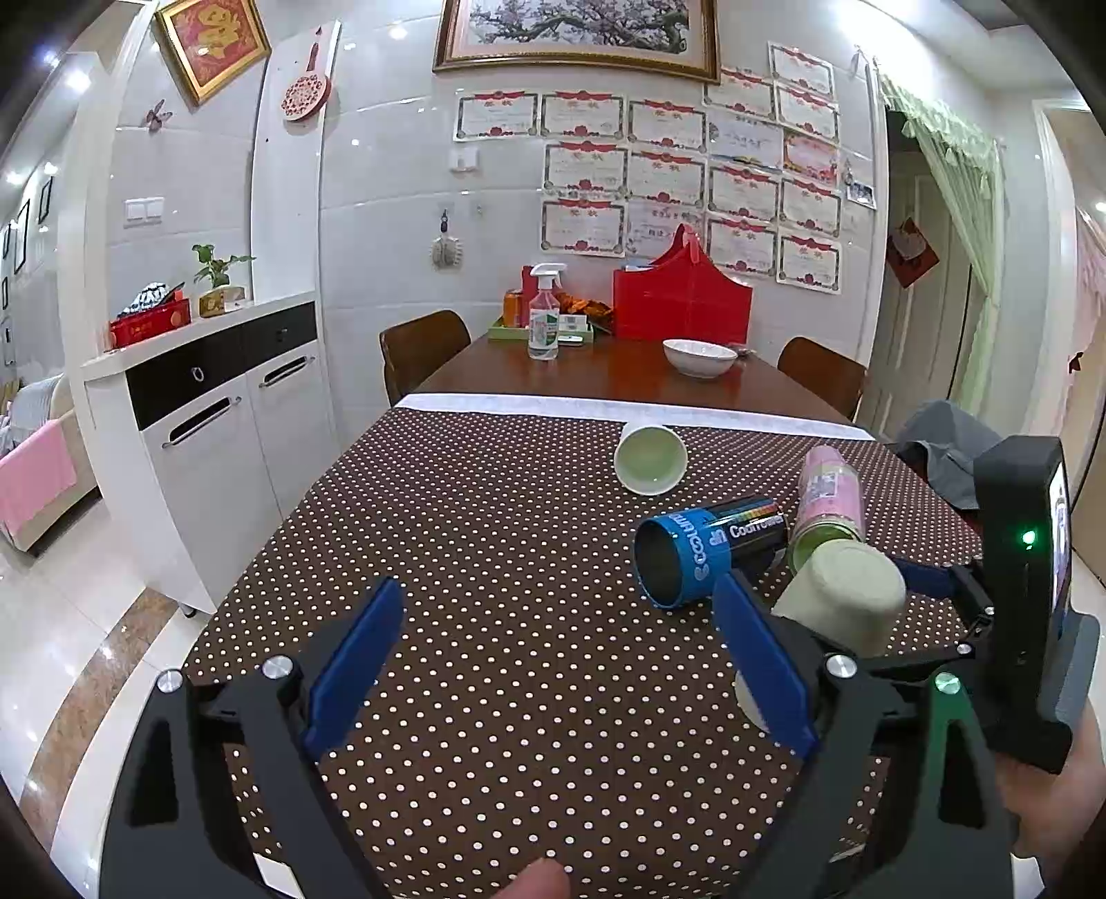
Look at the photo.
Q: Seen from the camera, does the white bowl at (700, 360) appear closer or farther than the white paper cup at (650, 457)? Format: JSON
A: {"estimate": "farther"}
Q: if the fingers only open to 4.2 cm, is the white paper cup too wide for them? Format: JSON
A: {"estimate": true}
